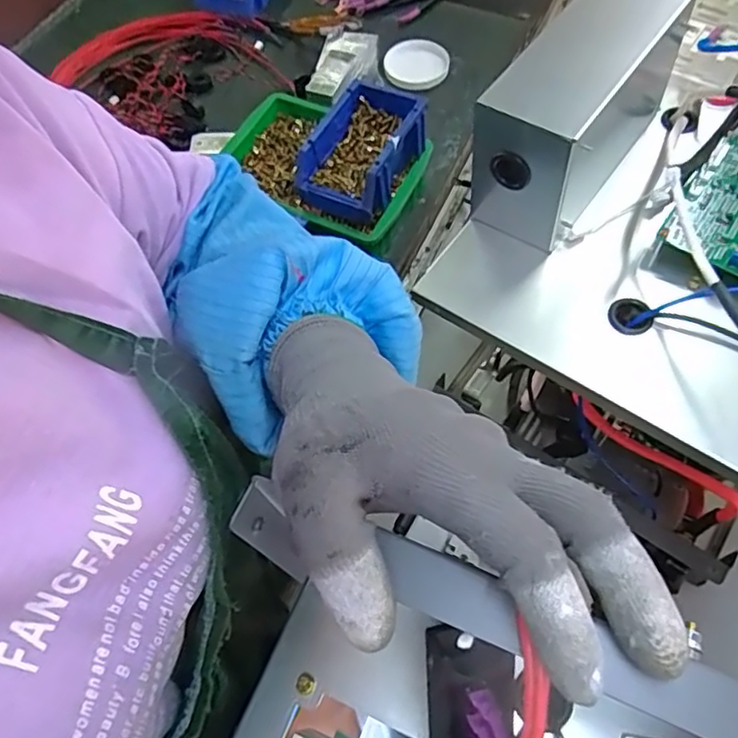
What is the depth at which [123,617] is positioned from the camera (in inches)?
9.20

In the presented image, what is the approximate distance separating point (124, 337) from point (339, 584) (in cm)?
12.3

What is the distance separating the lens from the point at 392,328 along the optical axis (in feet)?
0.993

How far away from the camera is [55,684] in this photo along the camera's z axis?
20.6 cm

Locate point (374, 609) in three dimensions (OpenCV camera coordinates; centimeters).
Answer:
(0.2, 7.5, 19.6)

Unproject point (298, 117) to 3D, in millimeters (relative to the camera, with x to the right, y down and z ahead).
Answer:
(-93, -342, 827)

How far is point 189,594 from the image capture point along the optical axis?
263 millimetres

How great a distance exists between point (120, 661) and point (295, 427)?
10.3 cm

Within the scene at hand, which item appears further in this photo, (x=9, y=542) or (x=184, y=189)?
(x=184, y=189)

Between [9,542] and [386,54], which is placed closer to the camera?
[9,542]

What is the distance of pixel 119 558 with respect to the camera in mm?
225

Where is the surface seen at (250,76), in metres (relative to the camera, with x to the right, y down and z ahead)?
(-0.178, -0.447, 0.929)

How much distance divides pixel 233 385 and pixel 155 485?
0.053 meters

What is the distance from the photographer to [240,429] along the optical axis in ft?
0.924

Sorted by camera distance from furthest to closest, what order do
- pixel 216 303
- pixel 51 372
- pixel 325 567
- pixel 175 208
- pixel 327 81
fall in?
pixel 327 81
pixel 175 208
pixel 216 303
pixel 51 372
pixel 325 567

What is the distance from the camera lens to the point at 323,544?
19.3 cm

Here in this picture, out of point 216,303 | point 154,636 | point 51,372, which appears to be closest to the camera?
point 51,372

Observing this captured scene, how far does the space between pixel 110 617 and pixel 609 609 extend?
0.566ft

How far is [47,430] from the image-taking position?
203 millimetres

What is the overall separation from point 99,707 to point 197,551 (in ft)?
0.205

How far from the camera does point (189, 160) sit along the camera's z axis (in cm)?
34.5

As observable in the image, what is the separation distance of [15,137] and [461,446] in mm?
192

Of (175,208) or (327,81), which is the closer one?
(175,208)
